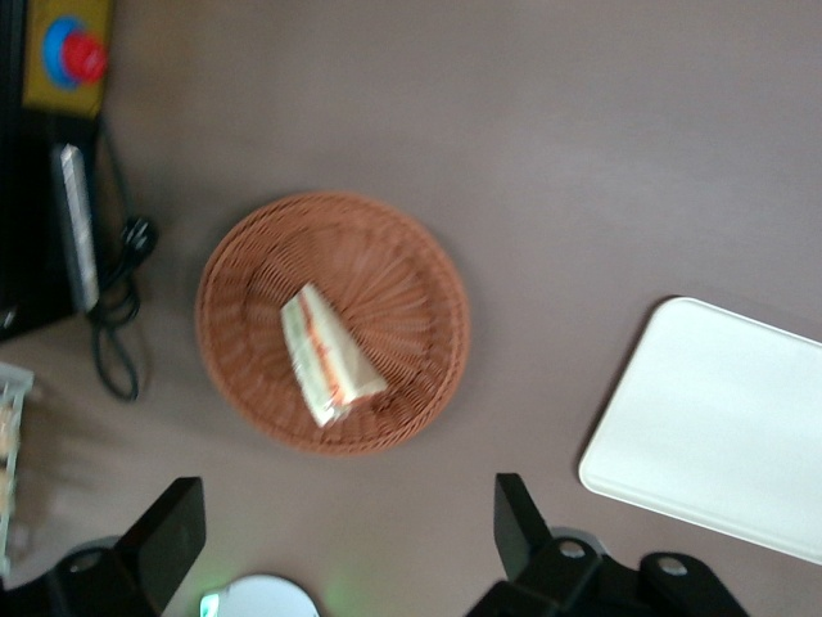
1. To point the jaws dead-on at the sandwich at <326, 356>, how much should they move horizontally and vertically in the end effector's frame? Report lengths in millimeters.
It's 74 mm left and 45 mm down in the gripper's frame.
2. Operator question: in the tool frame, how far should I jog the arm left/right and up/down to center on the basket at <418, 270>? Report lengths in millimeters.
Aligning the claw with the basket at <418, 270> in the gripper's own frame takes 18 mm right and 37 mm up.
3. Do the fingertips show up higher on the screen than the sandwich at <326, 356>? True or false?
False.
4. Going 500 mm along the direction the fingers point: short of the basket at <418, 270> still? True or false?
false
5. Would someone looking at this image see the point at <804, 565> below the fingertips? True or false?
True.
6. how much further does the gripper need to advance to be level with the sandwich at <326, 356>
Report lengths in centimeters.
33.5 cm ahead.
